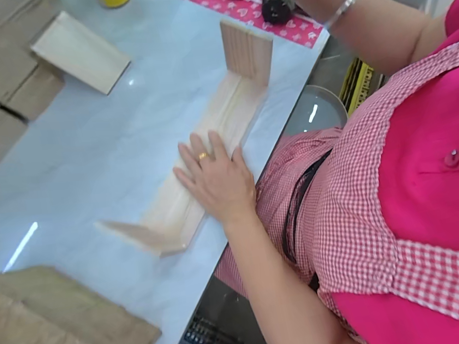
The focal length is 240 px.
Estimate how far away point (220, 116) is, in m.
0.343
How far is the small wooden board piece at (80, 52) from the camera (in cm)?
43.7
